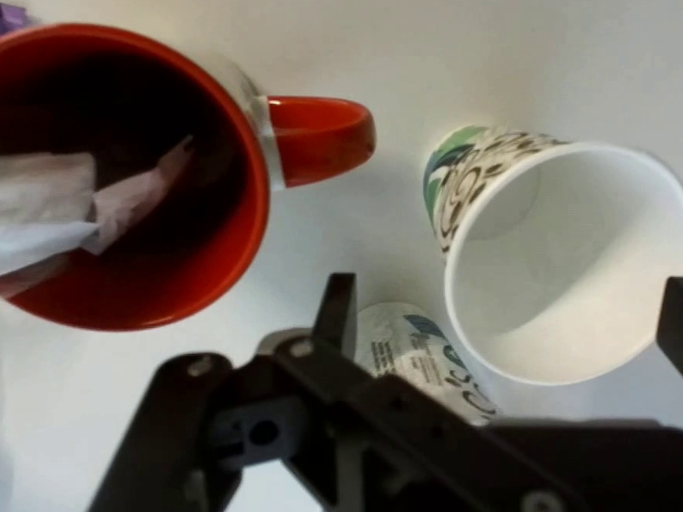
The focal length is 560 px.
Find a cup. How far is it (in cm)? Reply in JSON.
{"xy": [565, 225], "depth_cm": 26.2}
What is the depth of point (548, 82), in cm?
27.7
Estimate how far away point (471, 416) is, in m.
0.210
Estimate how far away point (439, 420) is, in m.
0.087
